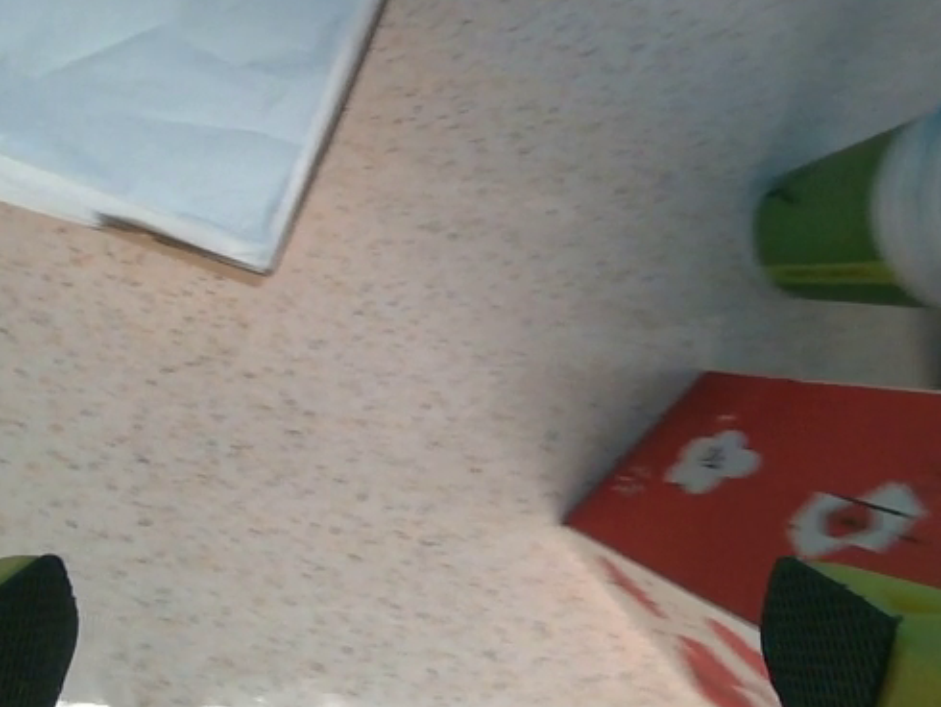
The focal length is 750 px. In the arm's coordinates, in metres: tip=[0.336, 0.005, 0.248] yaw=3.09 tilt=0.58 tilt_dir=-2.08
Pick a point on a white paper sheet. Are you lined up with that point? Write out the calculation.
White paper sheet: at (81, 41)
Going straight down, the gripper lands at: (265, 427)
Offset right in the picture: about -0.068 m
Offset up in the picture: about 0.138 m
Picture right, in the arm's axes = (cos(yaw), sin(yaw)) = (cos(3.09), sin(3.09)) = (-0.999, 0.052)
Picture up, in the arm's axes = (-sin(yaw), cos(yaw)) = (-0.052, -0.999)
Move = offset right * picture right + offset up * picture up = -0.068 * (-0.999, 0.052) + 0.138 * (-0.052, -0.999) = (0.061, -0.141) m
Target = tip + move = (0.336, 0.005) + (0.061, -0.141) = (0.397, -0.136) m
Distance to move = sqrt(0.061^2 + (-0.141)^2) = 0.154 m
Lined up (within 0.02 m)? 0.154 >= 0.02, so no
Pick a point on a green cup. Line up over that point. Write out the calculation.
Green cup: at (815, 239)
Going straight down, the gripper lands at: (265, 427)
Offset right in the picture: about 0.231 m
Offset up in the picture: about 0.083 m
Picture right, in the arm's axes = (cos(yaw), sin(yaw)) = (cos(3.09), sin(3.09)) = (-0.999, 0.052)
Picture up, in the arm's axes = (-sin(yaw), cos(yaw)) = (-0.052, -0.999)
Move = offset right * picture right + offset up * picture up = 0.231 * (-0.999, 0.052) + 0.083 * (-0.052, -0.999) = (-0.235, -0.071) m
Target = tip + move = (0.336, 0.005) + (-0.235, -0.071) = (0.101, -0.066) m
Distance to move = sqrt((-0.235)^2 + (-0.071)^2) = 0.245 m
Lined up before the move (within 0.02 m)? 0.245 >= 0.02, so no
